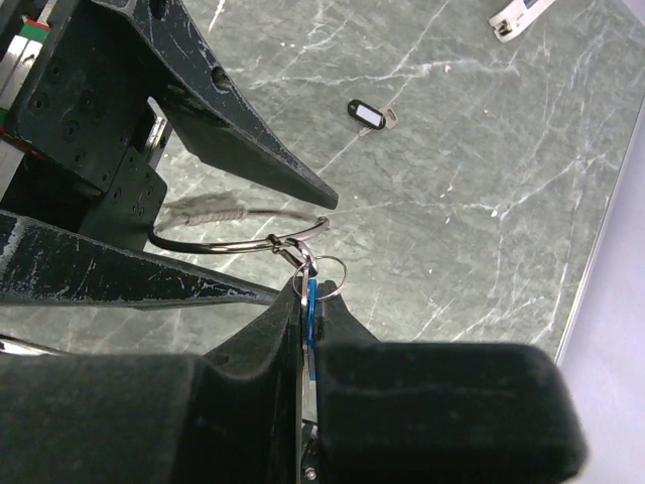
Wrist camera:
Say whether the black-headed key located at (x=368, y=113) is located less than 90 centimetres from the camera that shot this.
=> Yes
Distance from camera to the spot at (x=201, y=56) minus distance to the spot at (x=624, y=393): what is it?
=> Approx. -40.2 centimetres
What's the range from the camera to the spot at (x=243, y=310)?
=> Approx. 40.9 centimetres
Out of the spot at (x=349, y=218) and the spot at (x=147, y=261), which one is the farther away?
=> The spot at (x=349, y=218)
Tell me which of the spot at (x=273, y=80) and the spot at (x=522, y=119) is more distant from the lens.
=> The spot at (x=522, y=119)
